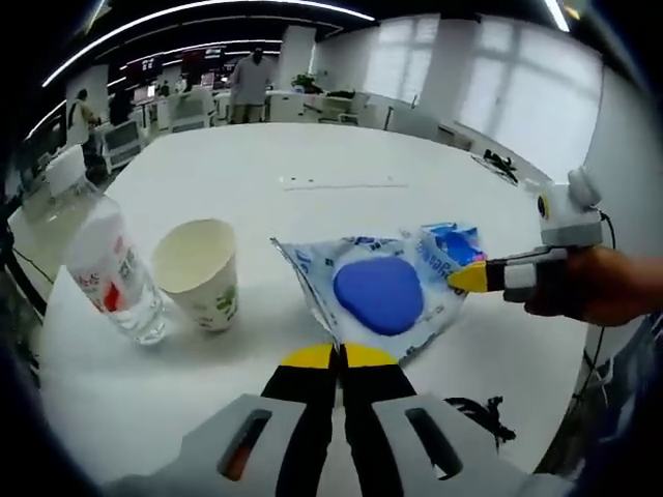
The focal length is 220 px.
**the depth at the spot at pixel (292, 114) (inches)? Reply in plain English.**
Close to 103.0in.

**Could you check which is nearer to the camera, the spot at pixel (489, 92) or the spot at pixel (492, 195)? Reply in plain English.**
The spot at pixel (492, 195).

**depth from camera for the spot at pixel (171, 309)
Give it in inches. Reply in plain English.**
Somewhere near 6.7in.

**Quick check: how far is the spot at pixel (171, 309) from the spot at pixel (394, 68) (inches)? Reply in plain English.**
About 167.7in, straight-line.

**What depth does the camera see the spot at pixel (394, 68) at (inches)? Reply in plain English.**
The spot at pixel (394, 68) sits about 109.9in away.

